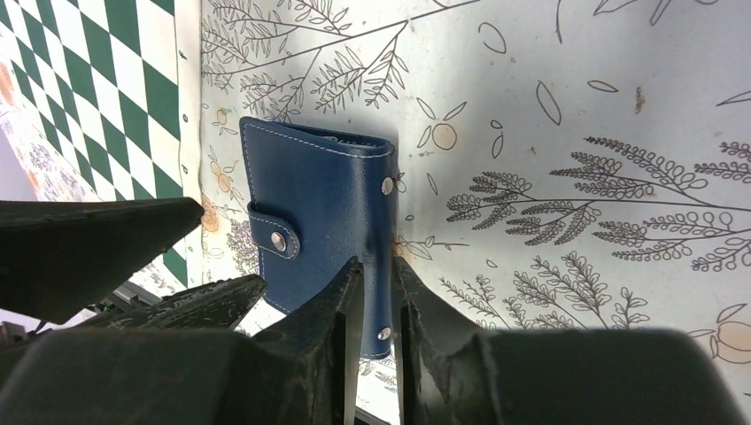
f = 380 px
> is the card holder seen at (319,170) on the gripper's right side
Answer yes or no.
No
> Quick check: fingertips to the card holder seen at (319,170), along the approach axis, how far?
Roughly 28mm ahead of the tips.
